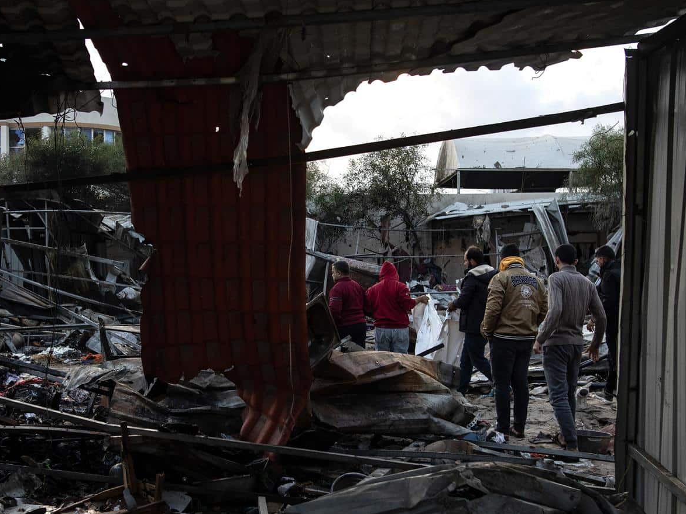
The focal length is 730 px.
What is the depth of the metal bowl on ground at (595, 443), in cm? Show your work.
Opposite edges: (577, 437), (613, 441)
Real size ≈ 36.0 cm
Apparent size = √((613 - 577)² + (441 - 437)²) = 36 px
Depth = focal length · real size / apparent size = 730 · 36.0 / 36 = 730.0 cm
